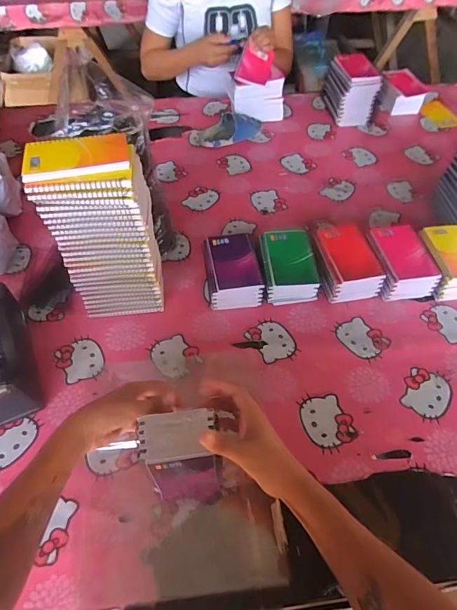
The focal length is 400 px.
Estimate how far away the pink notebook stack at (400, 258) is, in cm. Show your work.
Edge pixels: (398, 225), (414, 299)
Real size ≈ 14.3 cm
Size in pixels = √((414 − 398)² + (299 − 225)²) = 76 px
Distance from the camera = focal length × real size ÷ size in pixels = 400 × 14.3 ÷ 76 = 75.3 cm
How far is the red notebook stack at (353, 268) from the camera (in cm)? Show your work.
Edge pixels: (342, 223), (358, 300)
Real size ≈ 14.6 cm
Size in pixels = √((358 − 342)² + (300 − 223)²) = 79 px
Distance from the camera = focal length × real size ÷ size in pixels = 400 × 14.6 ÷ 79 = 73.9 cm
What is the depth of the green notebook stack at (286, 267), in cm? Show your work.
Edge pixels: (284, 230), (295, 303)
Real size ≈ 13.6 cm
Size in pixels = √((295 − 284)² + (303 − 230)²) = 74 px
Distance from the camera = focal length × real size ÷ size in pixels = 400 × 13.6 ÷ 74 = 73.5 cm
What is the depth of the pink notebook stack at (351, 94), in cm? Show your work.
Edge pixels: (353, 53), (353, 126)
Real size ≈ 19.8 cm
Size in pixels = 126 − 53 = 73 px
Distance from the camera = focal length × real size ÷ size in pixels = 400 × 19.8 ÷ 73 = 108.5 cm
